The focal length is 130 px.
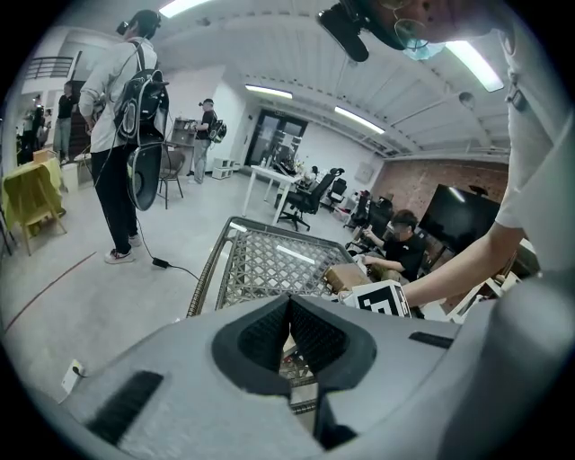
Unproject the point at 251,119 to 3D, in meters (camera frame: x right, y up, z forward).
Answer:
(-1.248, 3.814, 3.923)

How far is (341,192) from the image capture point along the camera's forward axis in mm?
4536

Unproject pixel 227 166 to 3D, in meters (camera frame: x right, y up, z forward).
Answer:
(-1.652, 1.741, 3.434)

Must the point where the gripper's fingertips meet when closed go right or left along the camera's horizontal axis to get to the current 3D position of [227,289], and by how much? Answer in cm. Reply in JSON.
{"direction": "left", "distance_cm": 14.9}

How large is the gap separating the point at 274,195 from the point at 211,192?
1.700 metres

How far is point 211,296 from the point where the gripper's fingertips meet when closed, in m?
0.273

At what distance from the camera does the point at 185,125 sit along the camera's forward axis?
2.185m

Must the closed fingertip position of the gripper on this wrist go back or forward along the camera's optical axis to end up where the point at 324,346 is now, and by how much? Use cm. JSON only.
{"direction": "back", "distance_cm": 4.1}

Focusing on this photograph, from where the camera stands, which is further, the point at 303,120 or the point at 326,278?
the point at 303,120

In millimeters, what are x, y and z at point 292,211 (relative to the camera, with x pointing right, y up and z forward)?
(111, 340, 2665)

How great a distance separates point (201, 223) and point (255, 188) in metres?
2.358

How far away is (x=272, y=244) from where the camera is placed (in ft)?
1.735

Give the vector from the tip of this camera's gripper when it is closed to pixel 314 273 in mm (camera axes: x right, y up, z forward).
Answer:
(90, -108, 359)

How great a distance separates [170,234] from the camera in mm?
1136

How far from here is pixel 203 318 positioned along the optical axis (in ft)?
0.227

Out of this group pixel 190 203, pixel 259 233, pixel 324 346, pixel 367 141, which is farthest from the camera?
pixel 367 141

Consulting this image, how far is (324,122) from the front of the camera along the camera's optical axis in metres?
3.609

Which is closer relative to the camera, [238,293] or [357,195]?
[238,293]

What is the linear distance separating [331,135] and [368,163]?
1628 mm

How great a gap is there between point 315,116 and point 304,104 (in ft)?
2.195

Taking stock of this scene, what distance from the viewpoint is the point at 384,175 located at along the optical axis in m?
3.782

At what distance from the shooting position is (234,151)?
12.964 ft

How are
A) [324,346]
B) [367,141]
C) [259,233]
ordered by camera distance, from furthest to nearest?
[367,141], [259,233], [324,346]

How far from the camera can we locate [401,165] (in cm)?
302.6

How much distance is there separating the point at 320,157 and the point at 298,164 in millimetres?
1401

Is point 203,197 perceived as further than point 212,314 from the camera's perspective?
Yes

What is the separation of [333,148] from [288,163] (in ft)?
8.051
